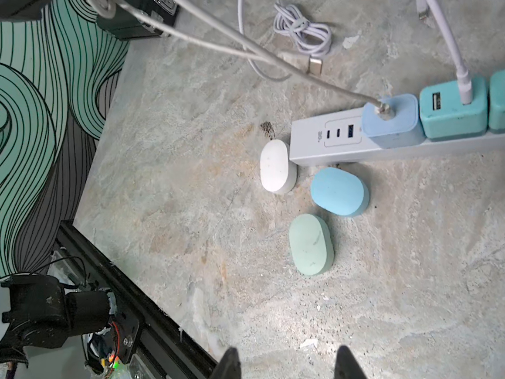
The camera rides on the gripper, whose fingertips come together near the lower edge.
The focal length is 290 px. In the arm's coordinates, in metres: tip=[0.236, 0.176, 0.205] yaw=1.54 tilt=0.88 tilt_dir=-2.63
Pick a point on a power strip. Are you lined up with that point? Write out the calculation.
Power strip: at (443, 149)
Spot straight below the gripper: (403, 310)
Error right in the picture ~ 0.047 m
Error up in the picture ~ 0.127 m
Picture right, in the arm's axes = (cos(yaw), sin(yaw)) = (cos(1.54), sin(1.54)) = (0.031, 1.000)
Picture up, in the arm's axes = (-sin(yaw), cos(yaw)) = (-1.000, 0.031)
Move = error right * picture right + error up * picture up = 0.047 * (0.031, 1.000) + 0.127 * (-1.000, 0.031) = (-0.126, 0.051) m
New position = tip + move = (0.236, 0.176) + (-0.126, 0.051) = (0.110, 0.227) m
Distance to move = sqrt((-0.126)**2 + 0.051**2) = 0.136 m
Lined up (within 0.02 m)? 0.136 >= 0.02, so no
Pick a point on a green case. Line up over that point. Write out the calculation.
Green case: at (310, 252)
Spot straight below the gripper: (403, 310)
Error right in the picture ~ -0.079 m
Error up in the picture ~ 0.048 m
Picture right, in the arm's axes = (cos(yaw), sin(yaw)) = (cos(1.54), sin(1.54)) = (0.031, 1.000)
Picture up, in the arm's axes = (-sin(yaw), cos(yaw)) = (-1.000, 0.031)
Move = error right * picture right + error up * picture up = -0.079 * (0.031, 1.000) + 0.048 * (-1.000, 0.031) = (-0.050, -0.078) m
New position = tip + move = (0.236, 0.176) + (-0.050, -0.078) = (0.186, 0.098) m
Distance to move = sqrt((-0.050)**2 + (-0.078)**2) = 0.093 m
Lined up already (within 0.02 m)? 0.093 >= 0.02, so no
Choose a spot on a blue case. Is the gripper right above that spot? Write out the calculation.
Blue case: at (339, 192)
Spot straight below the gripper: (403, 310)
Error right in the picture ~ -0.045 m
Error up in the picture ~ 0.101 m
Picture right, in the arm's axes = (cos(yaw), sin(yaw)) = (cos(1.54), sin(1.54)) = (0.031, 1.000)
Picture up, in the arm's axes = (-sin(yaw), cos(yaw)) = (-1.000, 0.031)
Move = error right * picture right + error up * picture up = -0.045 * (0.031, 1.000) + 0.101 * (-1.000, 0.031) = (-0.102, -0.042) m
New position = tip + move = (0.236, 0.176) + (-0.102, -0.042) = (0.134, 0.134) m
Distance to move = sqrt((-0.102)**2 + (-0.042)**2) = 0.110 m
Lined up (within 0.02 m)? 0.110 >= 0.02, so no
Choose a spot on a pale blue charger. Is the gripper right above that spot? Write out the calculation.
Pale blue charger: at (390, 127)
Spot straight below the gripper: (403, 310)
Error right in the picture ~ 0.016 m (measured parallel to the ground, though from here the point appears left of the landing spot)
Error up in the picture ~ 0.130 m
Picture right, in the arm's axes = (cos(yaw), sin(yaw)) = (cos(1.54), sin(1.54)) = (0.031, 1.000)
Picture up, in the arm's axes = (-sin(yaw), cos(yaw)) = (-1.000, 0.031)
Move = error right * picture right + error up * picture up = 0.016 * (0.031, 1.000) + 0.130 * (-1.000, 0.031) = (-0.130, 0.020) m
New position = tip + move = (0.236, 0.176) + (-0.130, 0.020) = (0.106, 0.196) m
Distance to move = sqrt((-0.130)**2 + 0.020**2) = 0.132 m
Lined up (within 0.02 m)? 0.132 >= 0.02, so no
